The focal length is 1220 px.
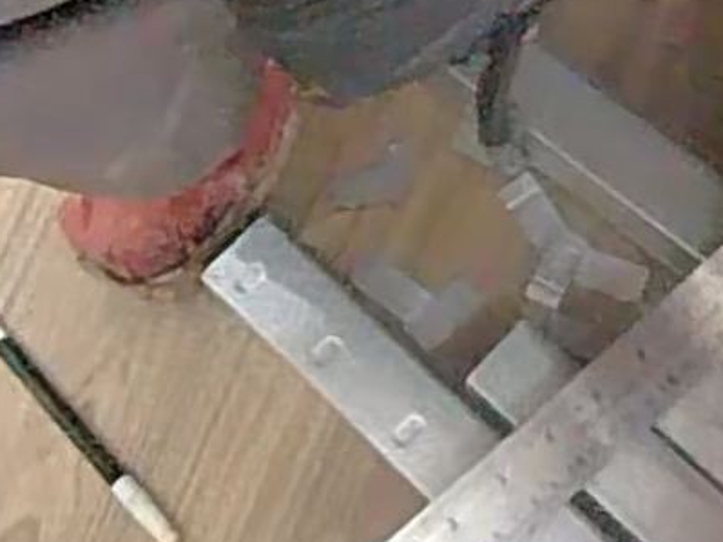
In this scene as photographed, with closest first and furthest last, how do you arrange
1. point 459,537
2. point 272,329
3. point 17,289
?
point 459,537 < point 272,329 < point 17,289

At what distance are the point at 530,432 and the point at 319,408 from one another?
0.353ft

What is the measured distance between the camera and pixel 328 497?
0.540 meters

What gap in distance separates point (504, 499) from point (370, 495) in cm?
7.9

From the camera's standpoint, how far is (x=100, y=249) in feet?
1.782

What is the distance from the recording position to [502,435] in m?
0.491

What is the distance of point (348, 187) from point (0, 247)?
0.547ft

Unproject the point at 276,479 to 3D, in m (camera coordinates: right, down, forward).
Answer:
(-0.038, 0.092, 0.543)

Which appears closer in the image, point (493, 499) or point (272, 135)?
point (493, 499)

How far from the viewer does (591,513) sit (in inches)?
18.96

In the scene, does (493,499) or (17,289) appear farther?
(17,289)

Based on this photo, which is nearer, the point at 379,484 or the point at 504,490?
the point at 504,490

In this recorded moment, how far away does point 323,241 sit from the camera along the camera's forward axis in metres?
0.567

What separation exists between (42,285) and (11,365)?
0.040 m

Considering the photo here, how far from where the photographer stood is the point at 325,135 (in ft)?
1.903

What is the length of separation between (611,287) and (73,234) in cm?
24.7

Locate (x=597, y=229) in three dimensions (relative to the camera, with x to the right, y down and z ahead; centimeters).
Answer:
(10.9, -1.9, 55.7)

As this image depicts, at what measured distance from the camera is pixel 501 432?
1.626ft

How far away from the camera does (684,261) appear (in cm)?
53.5

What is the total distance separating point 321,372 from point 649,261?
0.159m

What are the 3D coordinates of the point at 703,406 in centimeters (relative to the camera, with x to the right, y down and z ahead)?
(13.9, 5.5, 48.7)

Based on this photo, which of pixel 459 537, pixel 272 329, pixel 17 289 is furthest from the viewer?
pixel 17 289

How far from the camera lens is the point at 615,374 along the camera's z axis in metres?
0.485
